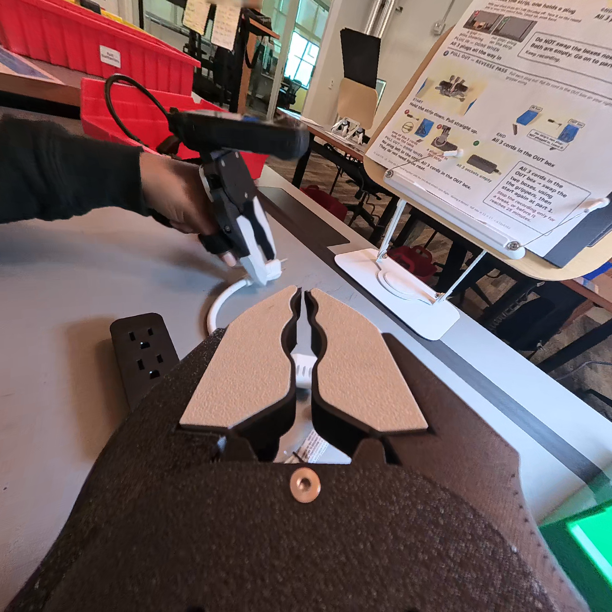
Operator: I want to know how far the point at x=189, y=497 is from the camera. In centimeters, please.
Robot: Approximately 4.8 cm
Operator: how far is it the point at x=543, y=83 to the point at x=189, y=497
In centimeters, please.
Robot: Approximately 50.2 cm
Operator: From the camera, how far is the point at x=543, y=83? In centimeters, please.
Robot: Approximately 30.6 cm
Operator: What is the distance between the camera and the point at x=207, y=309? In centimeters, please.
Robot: Approximately 28.6 cm
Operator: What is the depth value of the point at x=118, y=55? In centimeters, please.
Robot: Approximately 62.7 cm
